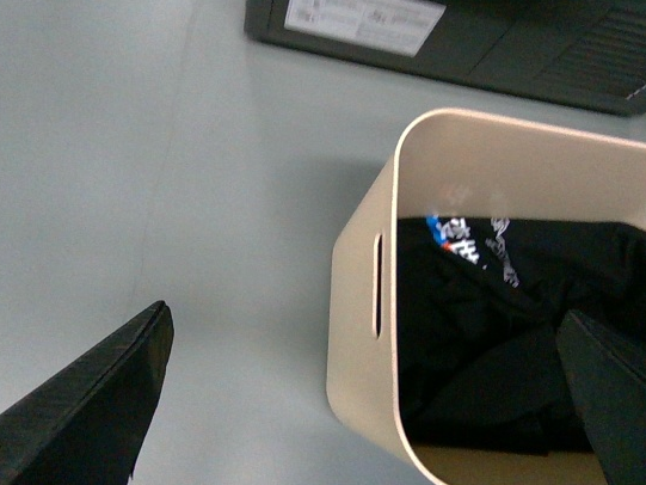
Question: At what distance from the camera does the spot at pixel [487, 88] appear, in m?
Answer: It's 0.65 m away.

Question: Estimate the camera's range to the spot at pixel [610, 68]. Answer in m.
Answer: Depth: 0.58 m.

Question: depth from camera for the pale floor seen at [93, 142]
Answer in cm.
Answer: Depth: 53 cm.

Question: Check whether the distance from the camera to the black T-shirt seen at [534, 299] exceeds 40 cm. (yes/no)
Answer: yes

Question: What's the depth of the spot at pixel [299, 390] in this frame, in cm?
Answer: It's about 49 cm away.

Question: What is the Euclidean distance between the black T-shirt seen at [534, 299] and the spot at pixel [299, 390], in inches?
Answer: ~11 in

